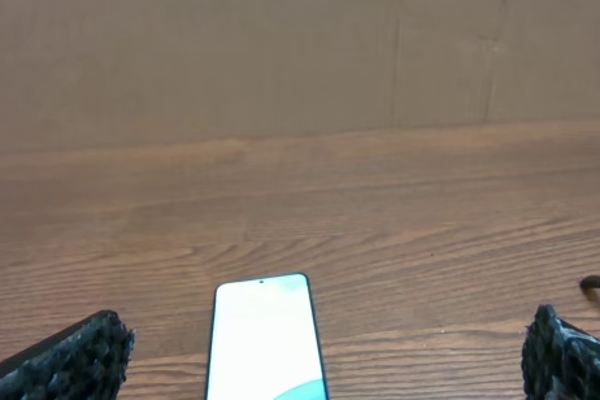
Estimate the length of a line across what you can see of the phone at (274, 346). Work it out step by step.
True size ≈ 7.6 cm
Edge pixels: (211, 346), (320, 346)
Size in pixels = 320 − 211 = 109 px
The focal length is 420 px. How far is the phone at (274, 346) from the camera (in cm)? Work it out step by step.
Depth = focal length × true size / size in pixels = 420 × 7.6 / 109 = 29.3 cm
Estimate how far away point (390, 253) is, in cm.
38.8
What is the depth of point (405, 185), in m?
0.496
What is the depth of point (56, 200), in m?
0.484
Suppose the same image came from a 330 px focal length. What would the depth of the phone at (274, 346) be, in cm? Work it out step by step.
Depth = focal length × true size / size in pixels = 330 × 7.6 / 109 = 23.0 cm
